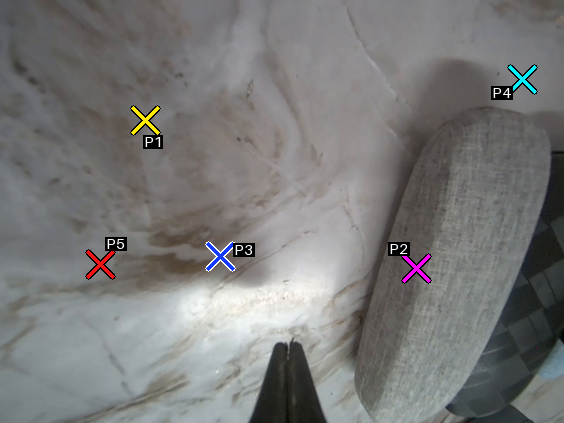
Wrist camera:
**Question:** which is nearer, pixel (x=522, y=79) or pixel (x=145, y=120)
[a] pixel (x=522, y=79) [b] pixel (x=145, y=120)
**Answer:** [b]

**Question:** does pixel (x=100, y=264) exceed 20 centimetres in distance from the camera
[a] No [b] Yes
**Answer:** [a]

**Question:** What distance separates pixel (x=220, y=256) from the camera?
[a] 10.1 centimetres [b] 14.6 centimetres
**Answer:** [a]

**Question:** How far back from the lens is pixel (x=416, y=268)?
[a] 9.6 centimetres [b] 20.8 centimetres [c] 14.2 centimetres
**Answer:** [a]

